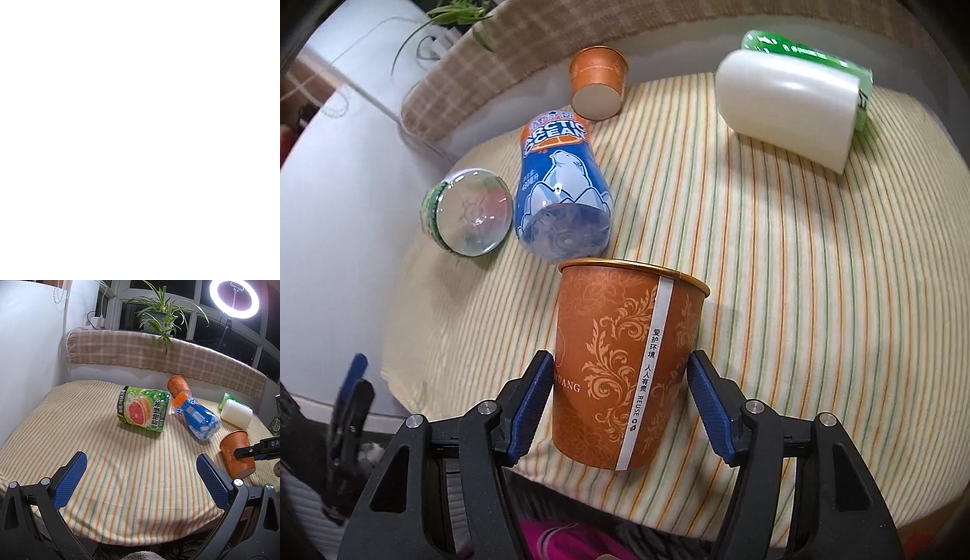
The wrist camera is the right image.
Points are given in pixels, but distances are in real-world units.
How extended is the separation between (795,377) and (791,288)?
0.05 m

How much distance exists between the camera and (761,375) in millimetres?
119

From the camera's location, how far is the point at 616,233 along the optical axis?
0.19 m

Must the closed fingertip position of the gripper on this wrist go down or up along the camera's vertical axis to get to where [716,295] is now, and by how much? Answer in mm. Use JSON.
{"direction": "up", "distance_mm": 32}

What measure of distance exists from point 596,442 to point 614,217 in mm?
153

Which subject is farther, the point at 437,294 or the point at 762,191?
the point at 437,294

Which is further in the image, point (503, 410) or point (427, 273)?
point (427, 273)

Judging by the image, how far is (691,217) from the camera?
0.550 feet

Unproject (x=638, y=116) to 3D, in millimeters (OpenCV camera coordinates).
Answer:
(18, -173, 230)

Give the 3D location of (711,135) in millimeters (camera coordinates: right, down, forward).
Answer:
(76, -126, 184)

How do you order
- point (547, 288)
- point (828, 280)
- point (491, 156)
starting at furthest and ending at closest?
1. point (491, 156)
2. point (547, 288)
3. point (828, 280)

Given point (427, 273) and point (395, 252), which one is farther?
point (395, 252)

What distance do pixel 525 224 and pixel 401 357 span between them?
1.107 ft

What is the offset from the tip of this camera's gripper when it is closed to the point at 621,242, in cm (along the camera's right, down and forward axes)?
(0.0, -6.8, 5.5)

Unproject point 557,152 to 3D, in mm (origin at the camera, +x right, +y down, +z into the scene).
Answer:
(-42, -89, 157)

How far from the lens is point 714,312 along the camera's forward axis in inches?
5.57

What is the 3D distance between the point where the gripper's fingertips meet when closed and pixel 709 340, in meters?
0.05

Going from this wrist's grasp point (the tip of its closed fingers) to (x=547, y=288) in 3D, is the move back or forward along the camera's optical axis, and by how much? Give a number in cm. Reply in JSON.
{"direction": "forward", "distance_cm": 7.0}

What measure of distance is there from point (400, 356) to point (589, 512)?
35.1cm

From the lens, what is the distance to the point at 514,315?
205mm

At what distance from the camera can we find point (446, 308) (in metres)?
0.26

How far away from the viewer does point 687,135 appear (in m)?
0.20

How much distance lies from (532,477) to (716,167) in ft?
0.86

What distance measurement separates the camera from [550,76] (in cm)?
29.0

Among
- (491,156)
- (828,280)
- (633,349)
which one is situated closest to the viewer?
(633,349)

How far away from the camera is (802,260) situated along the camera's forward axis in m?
0.13

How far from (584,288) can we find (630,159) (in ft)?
0.52
